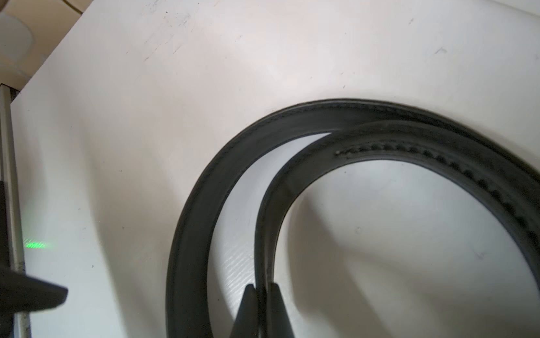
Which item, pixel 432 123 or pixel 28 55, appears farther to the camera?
pixel 28 55

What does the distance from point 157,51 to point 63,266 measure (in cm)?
22.2

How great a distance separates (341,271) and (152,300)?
136 millimetres

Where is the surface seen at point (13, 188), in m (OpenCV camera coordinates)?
(-0.344, 0.024, 0.272)

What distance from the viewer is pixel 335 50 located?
0.532ft

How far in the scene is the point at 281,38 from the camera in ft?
0.597

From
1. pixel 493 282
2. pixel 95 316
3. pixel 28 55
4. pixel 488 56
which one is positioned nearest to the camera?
pixel 493 282

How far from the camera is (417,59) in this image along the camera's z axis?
0.465 ft

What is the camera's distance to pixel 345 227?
129 millimetres

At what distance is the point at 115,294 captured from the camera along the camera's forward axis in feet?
0.548

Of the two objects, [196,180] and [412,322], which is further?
[196,180]

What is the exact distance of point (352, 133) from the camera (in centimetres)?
12.3

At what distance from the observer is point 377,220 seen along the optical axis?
4.90 inches

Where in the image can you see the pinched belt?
[265,218]

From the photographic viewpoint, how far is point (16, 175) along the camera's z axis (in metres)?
0.284

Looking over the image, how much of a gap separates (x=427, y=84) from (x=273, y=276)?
0.459 ft

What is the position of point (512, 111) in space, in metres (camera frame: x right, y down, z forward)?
(0.123, -0.027, 0.119)

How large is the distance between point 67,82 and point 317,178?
362 millimetres
